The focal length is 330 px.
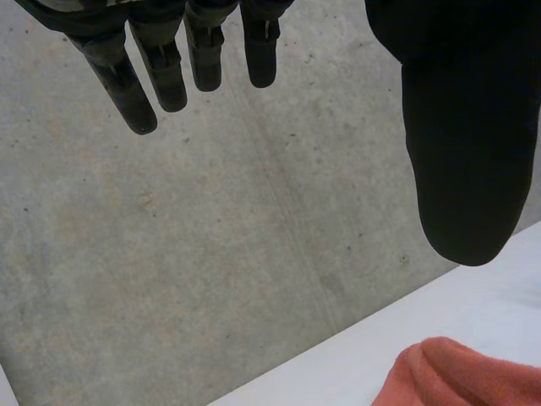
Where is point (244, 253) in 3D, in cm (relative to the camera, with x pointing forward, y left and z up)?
(67.1, 5.4, -9.6)

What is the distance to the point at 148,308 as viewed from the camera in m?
0.623

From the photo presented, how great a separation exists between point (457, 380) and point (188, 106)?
623 mm

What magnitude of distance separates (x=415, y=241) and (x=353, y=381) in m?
0.367

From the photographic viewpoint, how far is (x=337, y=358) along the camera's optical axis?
2.006ft

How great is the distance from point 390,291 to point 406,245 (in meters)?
0.109

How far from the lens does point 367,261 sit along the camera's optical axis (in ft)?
2.396

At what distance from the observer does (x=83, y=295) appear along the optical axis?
0.600m

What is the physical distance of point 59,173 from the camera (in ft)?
1.978

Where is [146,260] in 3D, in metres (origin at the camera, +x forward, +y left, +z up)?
(0.629, 0.237, -0.103)

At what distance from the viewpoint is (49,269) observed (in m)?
0.591

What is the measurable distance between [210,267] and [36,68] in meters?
0.486

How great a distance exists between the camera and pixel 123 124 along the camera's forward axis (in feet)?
2.073

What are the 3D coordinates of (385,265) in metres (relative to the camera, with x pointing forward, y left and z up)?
(0.740, -0.254, -0.133)

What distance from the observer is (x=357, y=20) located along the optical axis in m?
0.758

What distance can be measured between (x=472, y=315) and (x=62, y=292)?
28.51 inches

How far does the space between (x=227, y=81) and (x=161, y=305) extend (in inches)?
18.31

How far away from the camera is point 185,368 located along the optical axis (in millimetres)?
632
